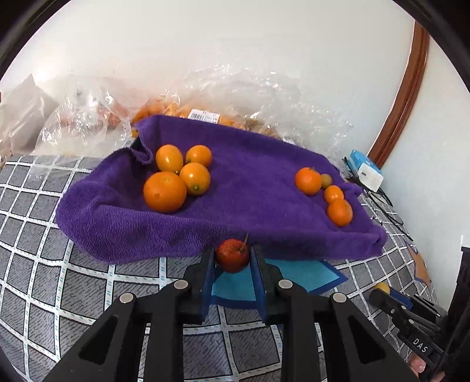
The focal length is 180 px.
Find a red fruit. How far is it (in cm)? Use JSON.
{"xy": [232, 255], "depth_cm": 11.0}
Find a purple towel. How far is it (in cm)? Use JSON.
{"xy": [252, 195], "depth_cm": 21.6}
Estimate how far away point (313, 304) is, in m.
0.067
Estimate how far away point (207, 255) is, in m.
0.104
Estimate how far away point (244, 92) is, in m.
0.337
